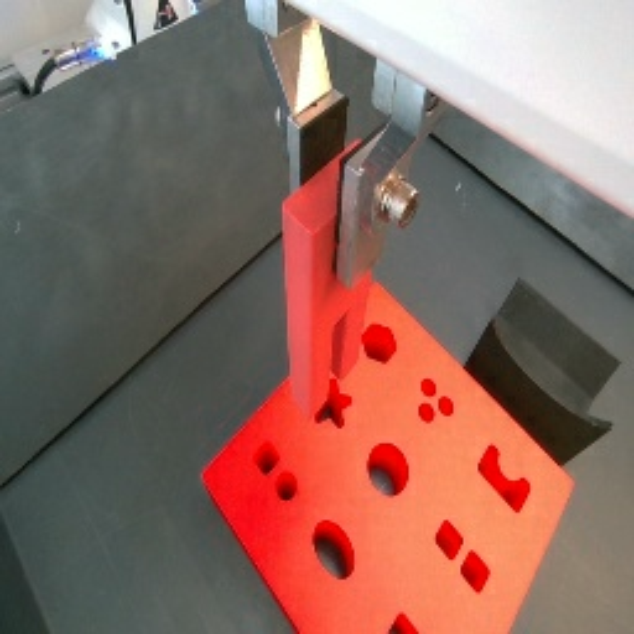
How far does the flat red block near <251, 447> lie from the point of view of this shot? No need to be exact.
33 centimeters
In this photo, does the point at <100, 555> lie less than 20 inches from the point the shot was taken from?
yes
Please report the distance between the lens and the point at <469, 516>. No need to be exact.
32 centimeters
